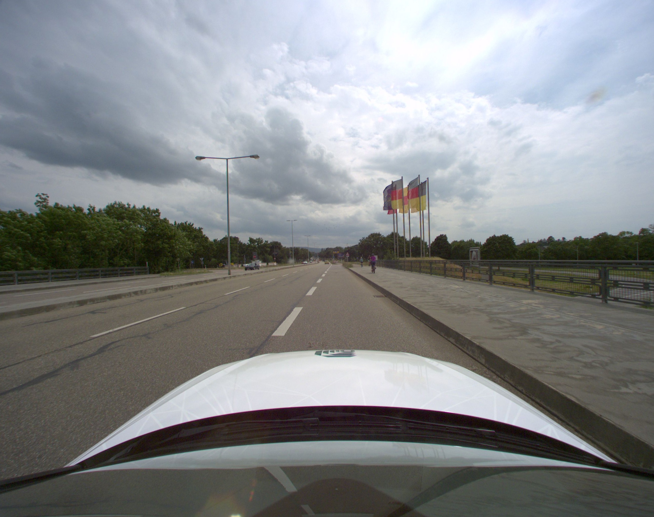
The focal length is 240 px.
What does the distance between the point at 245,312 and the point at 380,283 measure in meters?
7.71

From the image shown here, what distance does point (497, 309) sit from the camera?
19.6 ft

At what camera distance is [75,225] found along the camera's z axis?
26869 millimetres

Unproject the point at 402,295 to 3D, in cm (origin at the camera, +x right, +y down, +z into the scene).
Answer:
(255, 135, 878)

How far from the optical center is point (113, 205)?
3322cm

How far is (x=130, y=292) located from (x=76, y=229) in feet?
75.8

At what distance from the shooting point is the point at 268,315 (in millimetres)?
6886

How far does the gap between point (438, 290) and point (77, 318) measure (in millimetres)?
11325

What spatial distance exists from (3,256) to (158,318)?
25.5m

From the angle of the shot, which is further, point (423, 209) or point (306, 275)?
point (423, 209)

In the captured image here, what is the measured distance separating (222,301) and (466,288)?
938cm

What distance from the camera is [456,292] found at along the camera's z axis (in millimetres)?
8831

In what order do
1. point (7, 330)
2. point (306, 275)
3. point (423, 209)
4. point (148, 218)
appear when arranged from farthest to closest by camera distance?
point (423, 209) > point (148, 218) > point (306, 275) > point (7, 330)

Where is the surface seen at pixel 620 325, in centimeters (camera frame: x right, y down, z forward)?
(513, 120, 435)

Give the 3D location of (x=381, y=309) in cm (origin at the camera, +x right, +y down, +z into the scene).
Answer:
(153, 158, 744)

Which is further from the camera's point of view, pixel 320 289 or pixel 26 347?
pixel 320 289

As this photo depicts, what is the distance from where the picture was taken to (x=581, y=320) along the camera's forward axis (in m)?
4.75

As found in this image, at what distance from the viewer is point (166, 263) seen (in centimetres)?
3930

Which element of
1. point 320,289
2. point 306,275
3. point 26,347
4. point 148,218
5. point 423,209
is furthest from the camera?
point 423,209

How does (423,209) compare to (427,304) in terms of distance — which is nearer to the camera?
(427,304)

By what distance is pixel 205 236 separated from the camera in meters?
77.5

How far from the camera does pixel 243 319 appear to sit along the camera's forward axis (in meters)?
6.37

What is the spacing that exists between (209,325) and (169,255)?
139ft
